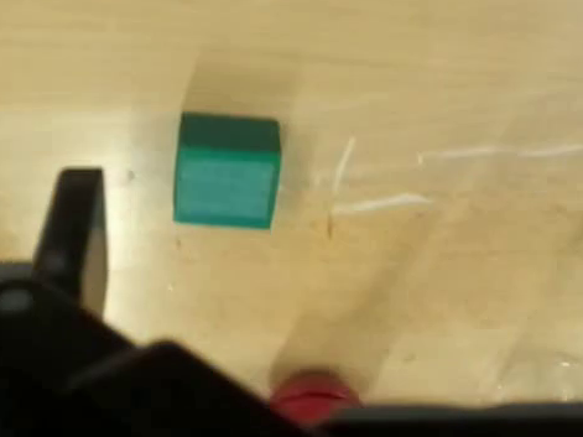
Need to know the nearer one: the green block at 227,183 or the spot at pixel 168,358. The spot at pixel 168,358
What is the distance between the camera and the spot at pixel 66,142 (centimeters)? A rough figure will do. 36 cm
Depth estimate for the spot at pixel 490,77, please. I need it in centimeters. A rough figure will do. 36 cm
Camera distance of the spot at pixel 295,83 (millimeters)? 353 mm
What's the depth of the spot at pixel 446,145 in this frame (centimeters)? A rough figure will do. 37 cm
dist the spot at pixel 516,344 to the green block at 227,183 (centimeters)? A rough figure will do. 18 cm
